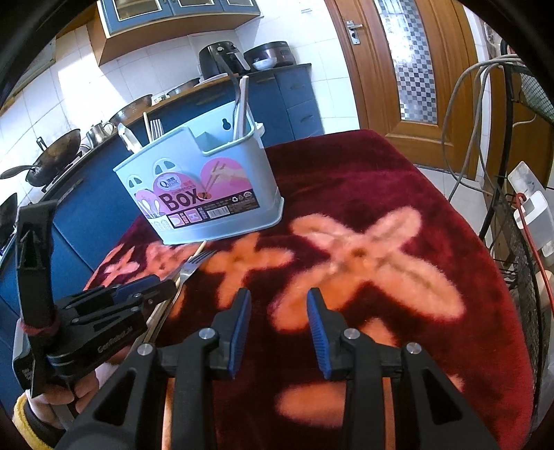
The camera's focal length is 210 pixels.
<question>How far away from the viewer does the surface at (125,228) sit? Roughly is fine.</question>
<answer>Estimated at 603 millimeters.</answer>
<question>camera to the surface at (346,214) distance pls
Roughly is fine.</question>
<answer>219 millimeters from the camera.</answer>
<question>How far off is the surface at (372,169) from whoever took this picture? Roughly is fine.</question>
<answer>Somewhere near 272 millimeters.</answer>
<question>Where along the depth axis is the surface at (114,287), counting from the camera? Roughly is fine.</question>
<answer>163 millimeters from the camera.</answer>
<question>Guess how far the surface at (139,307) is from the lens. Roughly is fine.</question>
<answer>134 millimeters or so.</answer>
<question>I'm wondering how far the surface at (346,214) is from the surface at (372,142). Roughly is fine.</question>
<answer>They're about 229 millimeters apart.</answer>
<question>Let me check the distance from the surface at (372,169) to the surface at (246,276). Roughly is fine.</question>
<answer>That's roughly 228 millimeters.</answer>
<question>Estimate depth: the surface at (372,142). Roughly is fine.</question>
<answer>Somewhere near 344 millimeters.</answer>
